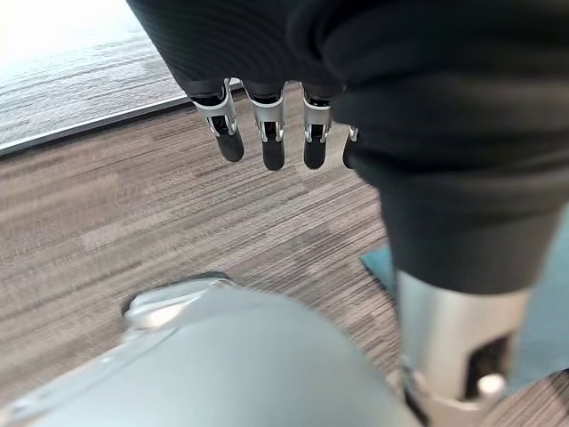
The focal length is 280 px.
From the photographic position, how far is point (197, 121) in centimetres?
65.8

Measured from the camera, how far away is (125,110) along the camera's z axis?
2.003ft

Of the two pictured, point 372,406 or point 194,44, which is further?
point 372,406

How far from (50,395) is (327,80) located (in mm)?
252

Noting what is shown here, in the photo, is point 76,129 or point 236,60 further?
point 76,129

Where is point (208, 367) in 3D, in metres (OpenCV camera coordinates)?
(-0.051, 0.086, 0.174)

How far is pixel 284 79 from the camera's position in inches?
3.45

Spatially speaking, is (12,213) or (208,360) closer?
(208,360)

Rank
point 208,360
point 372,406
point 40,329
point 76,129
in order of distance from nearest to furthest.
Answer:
point 372,406 → point 208,360 → point 40,329 → point 76,129

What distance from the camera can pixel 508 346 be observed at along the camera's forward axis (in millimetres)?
69

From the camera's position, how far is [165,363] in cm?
18.1

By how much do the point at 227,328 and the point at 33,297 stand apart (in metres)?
0.500

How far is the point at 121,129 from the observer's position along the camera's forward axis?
618 millimetres

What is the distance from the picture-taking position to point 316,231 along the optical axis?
629mm

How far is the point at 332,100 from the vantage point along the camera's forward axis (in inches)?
2.65

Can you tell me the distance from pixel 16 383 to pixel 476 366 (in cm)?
65.5

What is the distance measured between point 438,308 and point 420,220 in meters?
0.024

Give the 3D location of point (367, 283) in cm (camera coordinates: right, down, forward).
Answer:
(17.0, 11.8, 61.4)

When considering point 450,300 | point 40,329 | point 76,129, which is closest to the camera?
point 450,300

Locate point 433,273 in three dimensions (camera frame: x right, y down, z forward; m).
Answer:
(0.034, 0.010, 0.066)

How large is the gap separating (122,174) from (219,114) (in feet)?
1.793

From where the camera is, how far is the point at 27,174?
551 millimetres

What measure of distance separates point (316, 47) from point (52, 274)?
2.080ft
